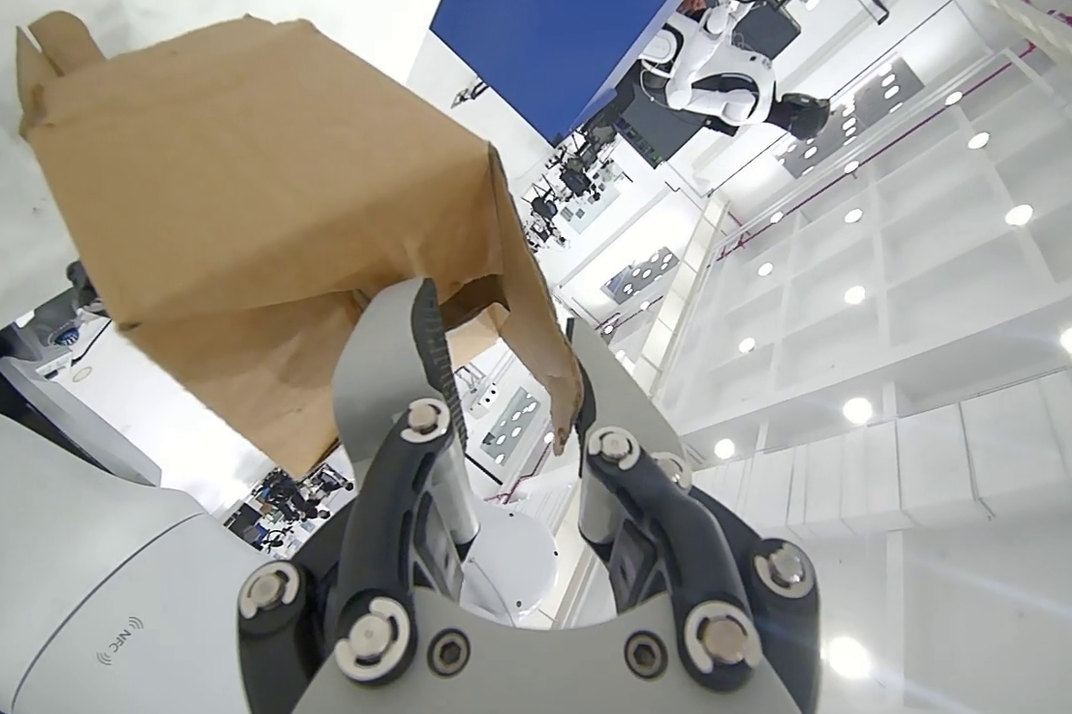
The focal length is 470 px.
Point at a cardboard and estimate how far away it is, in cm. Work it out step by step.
Location: (241, 182)
Edges: (108, 307), (498, 158)
Apparent span = √((498 − 108)² + (307 − 158)²) = 417 px
Physical span ≈ 10.1 cm
Distance from the camera = focal length × physical span / apparent span = 470 × 10.1 / 417 = 11.4 cm
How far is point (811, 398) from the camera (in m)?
5.703
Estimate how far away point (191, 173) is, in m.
0.117
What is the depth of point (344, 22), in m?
0.356
